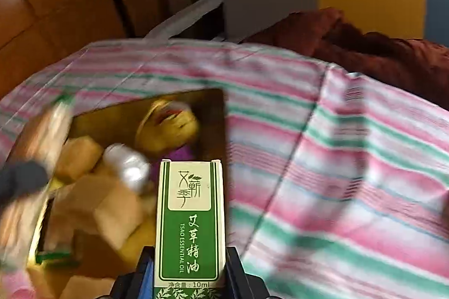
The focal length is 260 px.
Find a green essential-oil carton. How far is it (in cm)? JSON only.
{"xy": [191, 228], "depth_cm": 11.0}
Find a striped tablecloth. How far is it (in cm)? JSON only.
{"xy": [334, 187], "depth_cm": 22.7}
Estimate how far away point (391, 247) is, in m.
0.175
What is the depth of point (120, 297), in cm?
8.3
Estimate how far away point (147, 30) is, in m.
1.163
